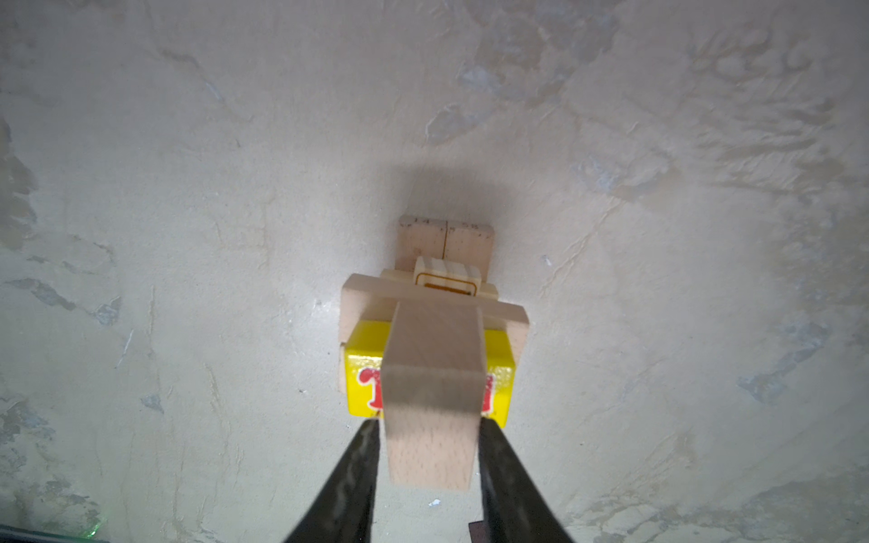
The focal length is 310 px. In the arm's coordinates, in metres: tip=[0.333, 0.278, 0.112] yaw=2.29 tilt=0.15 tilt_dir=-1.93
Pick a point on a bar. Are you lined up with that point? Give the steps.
Bar: pixel (435, 375)
Going straight down, the gripper lands at: (426, 442)
Error right in the image ≈ 0.003 m
Error up in the image ≈ 0.026 m
Image right, in the arm's axes = (cos(yaw), sin(yaw)) = (cos(2.29), sin(2.29)) = (-0.659, 0.752)
Image up, in the arm's axes = (-sin(yaw), cos(yaw)) = (-0.752, -0.659)
Move = error right * image right + error up * image up = 0.003 * (-0.659, 0.752) + 0.026 * (-0.752, -0.659) = (-0.022, -0.015) m
New position = tip + move = (0.333, 0.278) + (-0.022, -0.015) = (0.311, 0.263) m
Distance to move = sqrt((-0.022)^2 + (-0.015)^2) = 0.027 m
Lined up (within 0.02 m)? 0.027 >= 0.02, so no
